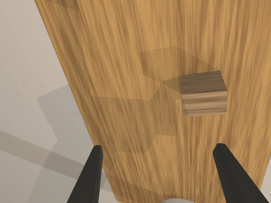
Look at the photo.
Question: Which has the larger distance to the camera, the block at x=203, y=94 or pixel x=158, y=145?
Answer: pixel x=158, y=145

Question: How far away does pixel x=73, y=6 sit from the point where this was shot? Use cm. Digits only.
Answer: 21

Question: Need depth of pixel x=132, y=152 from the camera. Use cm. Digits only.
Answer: 32

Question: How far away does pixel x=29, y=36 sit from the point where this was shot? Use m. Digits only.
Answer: 0.24

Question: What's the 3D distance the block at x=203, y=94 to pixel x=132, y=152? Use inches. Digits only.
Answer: 7

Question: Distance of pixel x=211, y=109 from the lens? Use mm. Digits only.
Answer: 191

